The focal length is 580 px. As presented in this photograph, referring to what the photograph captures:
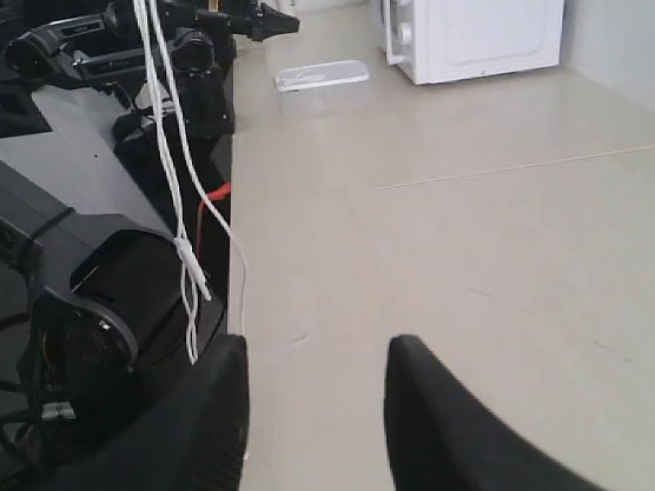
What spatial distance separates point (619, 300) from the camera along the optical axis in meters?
0.597

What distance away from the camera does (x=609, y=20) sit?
1028 mm

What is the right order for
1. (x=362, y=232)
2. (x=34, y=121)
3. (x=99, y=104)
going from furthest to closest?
(x=99, y=104) > (x=34, y=121) > (x=362, y=232)

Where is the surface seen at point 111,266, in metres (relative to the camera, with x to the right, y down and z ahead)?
(-0.148, 0.014, 0.399)

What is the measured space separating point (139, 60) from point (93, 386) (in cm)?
77.4

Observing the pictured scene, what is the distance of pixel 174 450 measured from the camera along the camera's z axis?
3.00 inches

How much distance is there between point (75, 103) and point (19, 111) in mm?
102

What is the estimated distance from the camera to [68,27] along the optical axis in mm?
998

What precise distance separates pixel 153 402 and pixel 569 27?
109.5 centimetres

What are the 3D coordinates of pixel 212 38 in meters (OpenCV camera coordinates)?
(-0.214, -0.387, 1.065)

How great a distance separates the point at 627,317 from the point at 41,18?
1.676m

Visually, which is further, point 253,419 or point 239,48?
point 239,48

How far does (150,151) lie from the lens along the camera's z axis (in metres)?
1.196

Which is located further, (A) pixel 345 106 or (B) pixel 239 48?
(B) pixel 239 48

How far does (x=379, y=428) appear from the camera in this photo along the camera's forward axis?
49.4 cm

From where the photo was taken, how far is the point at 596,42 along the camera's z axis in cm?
108.0

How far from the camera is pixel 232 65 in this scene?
4.806ft

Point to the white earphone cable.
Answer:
(193, 266)
